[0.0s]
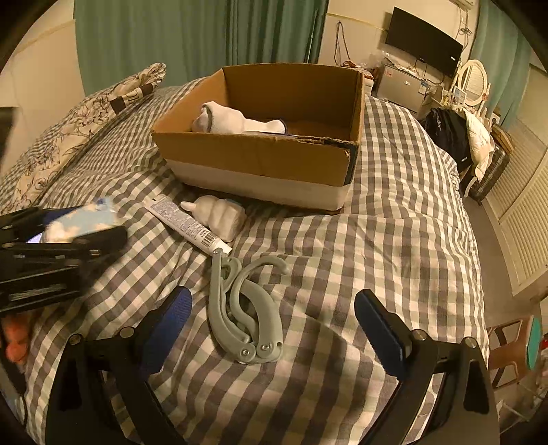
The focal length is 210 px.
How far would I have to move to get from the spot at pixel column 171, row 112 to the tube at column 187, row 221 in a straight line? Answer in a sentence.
The spot at pixel column 171, row 112 and the tube at column 187, row 221 sit about 13.5 centimeters from each other.
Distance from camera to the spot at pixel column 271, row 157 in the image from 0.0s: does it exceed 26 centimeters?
No
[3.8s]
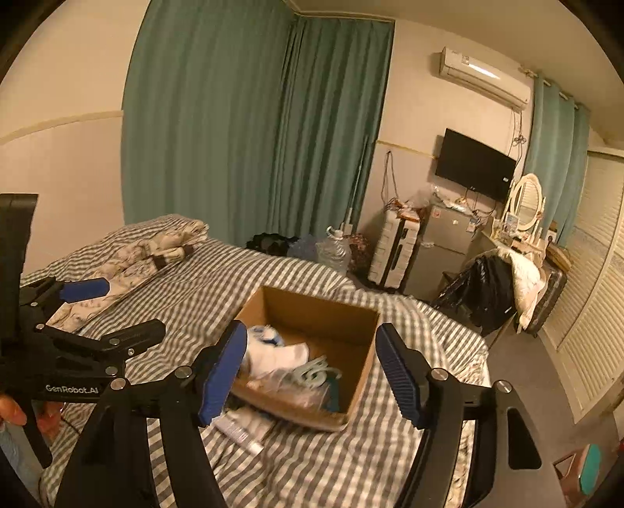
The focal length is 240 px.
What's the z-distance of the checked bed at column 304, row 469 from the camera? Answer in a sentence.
The distance from the camera to the checked bed at column 304, row 469 is 22.3 centimeters.
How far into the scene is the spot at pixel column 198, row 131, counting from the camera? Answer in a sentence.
The spot at pixel column 198, row 131 is at a depth of 111.3 centimeters.
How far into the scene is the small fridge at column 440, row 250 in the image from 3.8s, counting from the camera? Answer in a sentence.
The distance between the lens and the small fridge at column 440, row 250 in the image from 3.8s is 164.0 centimeters.
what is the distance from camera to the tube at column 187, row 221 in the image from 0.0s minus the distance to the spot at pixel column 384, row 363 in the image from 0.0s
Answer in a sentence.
The depth of the tube at column 187, row 221 in the image from 0.0s minus the depth of the spot at pixel column 384, row 363 in the image from 0.0s comes out to 14.7 centimeters.
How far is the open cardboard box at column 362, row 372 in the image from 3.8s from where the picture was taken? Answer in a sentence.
Relative to the camera, the open cardboard box at column 362, row 372 in the image from 3.8s sits at a depth of 28.2 centimeters.
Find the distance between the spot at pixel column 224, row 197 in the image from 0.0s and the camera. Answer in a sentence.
The distance from the camera to the spot at pixel column 224, row 197 in the image from 0.0s comes out to 24.6 centimeters.
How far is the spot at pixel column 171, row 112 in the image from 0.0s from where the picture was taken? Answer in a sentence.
By my estimate, the spot at pixel column 171, row 112 in the image from 0.0s is 20.3 centimeters from the camera.
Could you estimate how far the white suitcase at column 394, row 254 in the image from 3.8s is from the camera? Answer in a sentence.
The white suitcase at column 394, row 254 in the image from 3.8s is at a depth of 172.9 centimeters.
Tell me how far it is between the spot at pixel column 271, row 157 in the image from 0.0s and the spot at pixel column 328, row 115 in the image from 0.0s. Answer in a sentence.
In the real scene, the spot at pixel column 271, row 157 in the image from 0.0s and the spot at pixel column 328, row 115 in the image from 0.0s are separated by 19.1 centimeters, point to point.
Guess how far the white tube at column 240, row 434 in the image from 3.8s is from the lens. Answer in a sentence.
The white tube at column 240, row 434 in the image from 3.8s has a depth from the camera of 27.8 centimeters.
